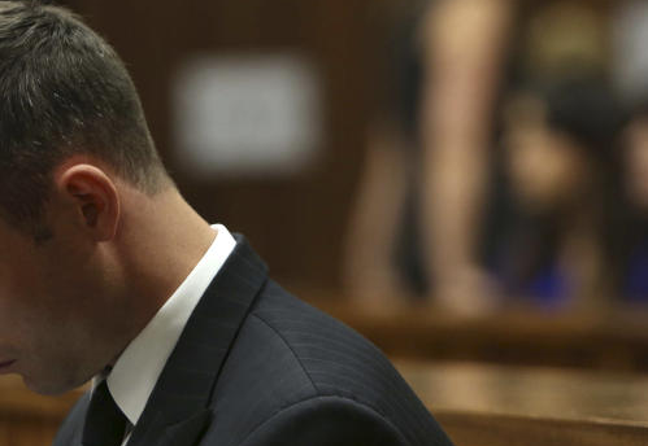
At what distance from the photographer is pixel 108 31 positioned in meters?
9.75

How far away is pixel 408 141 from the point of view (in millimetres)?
6913

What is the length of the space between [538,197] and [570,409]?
4836mm

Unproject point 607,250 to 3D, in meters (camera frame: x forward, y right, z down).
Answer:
(7.26, 0.63, 0.06)

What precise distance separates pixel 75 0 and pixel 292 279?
108 centimetres

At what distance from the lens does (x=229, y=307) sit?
7.44 feet

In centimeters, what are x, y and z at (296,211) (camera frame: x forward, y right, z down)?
(991, -8, -3)

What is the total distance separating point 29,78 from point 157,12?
25.3ft

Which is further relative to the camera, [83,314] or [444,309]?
[444,309]

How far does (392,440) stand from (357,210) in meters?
7.90

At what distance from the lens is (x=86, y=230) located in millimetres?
2224

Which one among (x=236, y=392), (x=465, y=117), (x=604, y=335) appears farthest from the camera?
(x=465, y=117)

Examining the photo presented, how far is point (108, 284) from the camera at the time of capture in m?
2.26

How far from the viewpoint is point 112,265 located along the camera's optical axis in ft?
7.41

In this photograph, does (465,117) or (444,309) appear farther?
(465,117)

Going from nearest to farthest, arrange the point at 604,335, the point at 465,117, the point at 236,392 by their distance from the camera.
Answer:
the point at 236,392, the point at 604,335, the point at 465,117

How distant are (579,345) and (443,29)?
64.4 inches

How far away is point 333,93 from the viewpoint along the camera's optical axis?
9961mm

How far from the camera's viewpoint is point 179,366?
2236 millimetres

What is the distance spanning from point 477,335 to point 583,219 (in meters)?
2.23

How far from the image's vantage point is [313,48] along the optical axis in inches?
392

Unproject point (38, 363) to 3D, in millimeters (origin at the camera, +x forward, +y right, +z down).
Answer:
(2289, -202, 99)
